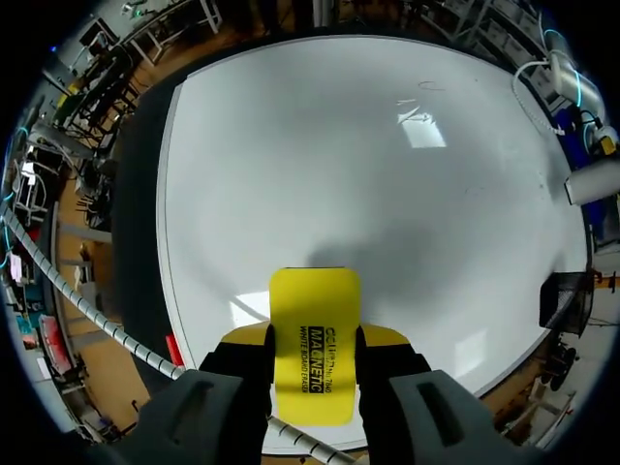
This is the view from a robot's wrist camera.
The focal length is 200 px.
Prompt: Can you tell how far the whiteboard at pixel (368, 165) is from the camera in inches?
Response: approx. 7.1 inches

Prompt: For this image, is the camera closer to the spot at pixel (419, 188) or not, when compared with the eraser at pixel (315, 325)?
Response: no

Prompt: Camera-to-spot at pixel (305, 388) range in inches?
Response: approx. 3.4 inches

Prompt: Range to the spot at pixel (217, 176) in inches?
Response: approx. 7.3 inches

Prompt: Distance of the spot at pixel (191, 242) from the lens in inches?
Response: approx. 7.0 inches

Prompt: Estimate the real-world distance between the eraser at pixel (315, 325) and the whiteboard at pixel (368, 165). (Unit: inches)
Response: approx. 5.9 inches

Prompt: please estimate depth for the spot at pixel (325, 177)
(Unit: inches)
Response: approx. 7.1 inches

